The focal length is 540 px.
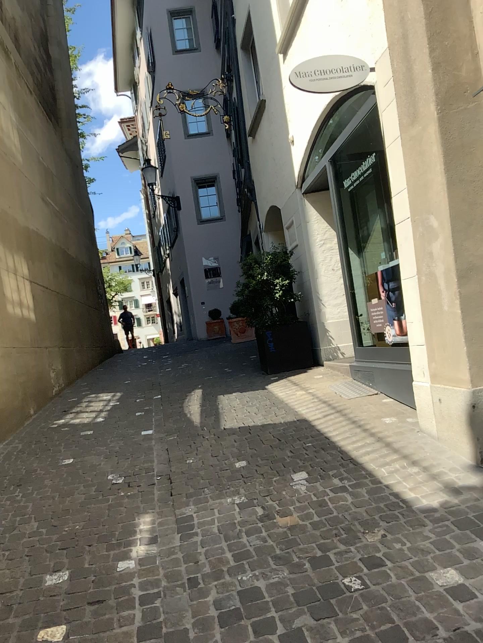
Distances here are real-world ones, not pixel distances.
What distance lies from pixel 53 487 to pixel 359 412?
2462 mm

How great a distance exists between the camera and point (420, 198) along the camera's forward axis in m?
3.47

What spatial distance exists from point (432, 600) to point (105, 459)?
2.82 m

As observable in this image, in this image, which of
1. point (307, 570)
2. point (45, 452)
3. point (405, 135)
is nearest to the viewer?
point (307, 570)

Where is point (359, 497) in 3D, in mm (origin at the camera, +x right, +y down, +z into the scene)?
(648, 983, 2973)

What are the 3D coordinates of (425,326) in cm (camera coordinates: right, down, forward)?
(119, 4, 350)

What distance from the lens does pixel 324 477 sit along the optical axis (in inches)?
130

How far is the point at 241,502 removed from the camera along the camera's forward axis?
3154 millimetres

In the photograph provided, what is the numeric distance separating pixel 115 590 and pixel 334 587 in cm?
98

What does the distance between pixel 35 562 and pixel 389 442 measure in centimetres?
234

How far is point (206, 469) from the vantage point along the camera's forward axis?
3783 millimetres

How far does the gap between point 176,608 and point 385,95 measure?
11.4 feet

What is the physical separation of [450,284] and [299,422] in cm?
182

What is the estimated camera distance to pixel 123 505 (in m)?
3.35

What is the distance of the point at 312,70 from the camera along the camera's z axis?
416 centimetres

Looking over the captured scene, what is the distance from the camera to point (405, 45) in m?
3.47

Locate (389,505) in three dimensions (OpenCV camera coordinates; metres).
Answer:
(0.78, 0.98, 2.84)

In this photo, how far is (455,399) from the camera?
3.28 metres

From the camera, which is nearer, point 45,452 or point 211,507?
point 211,507

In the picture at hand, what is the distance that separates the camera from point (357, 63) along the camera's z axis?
4.08 meters

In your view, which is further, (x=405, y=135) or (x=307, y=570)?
(x=405, y=135)

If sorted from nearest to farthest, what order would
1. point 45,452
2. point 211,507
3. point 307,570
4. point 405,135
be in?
point 307,570
point 211,507
point 405,135
point 45,452
